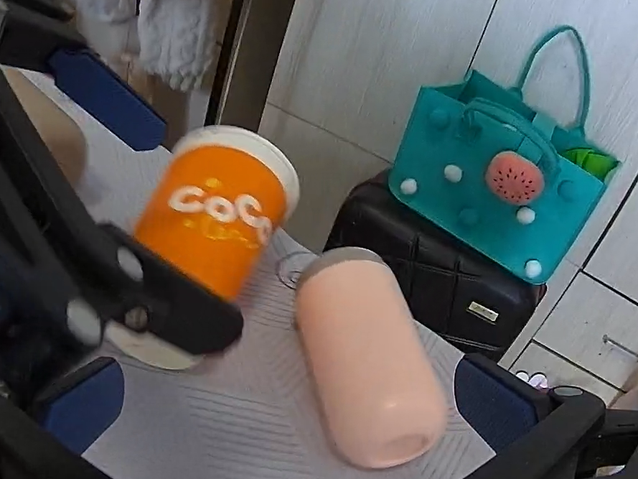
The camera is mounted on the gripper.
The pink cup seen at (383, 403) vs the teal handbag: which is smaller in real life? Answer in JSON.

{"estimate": "pink cup"}

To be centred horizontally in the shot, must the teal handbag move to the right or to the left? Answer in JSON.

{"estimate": "left"}

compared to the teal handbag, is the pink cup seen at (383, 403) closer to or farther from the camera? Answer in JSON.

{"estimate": "closer"}

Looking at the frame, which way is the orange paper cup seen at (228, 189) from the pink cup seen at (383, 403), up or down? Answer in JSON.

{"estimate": "up"}

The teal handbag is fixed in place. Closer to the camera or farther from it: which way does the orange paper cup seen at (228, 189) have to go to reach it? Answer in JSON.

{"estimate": "farther"}

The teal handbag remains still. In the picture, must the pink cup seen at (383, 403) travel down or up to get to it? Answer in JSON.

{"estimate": "up"}

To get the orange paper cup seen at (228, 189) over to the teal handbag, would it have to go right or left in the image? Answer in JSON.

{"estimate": "right"}

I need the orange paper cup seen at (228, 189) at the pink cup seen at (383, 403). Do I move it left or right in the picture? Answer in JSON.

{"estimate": "right"}

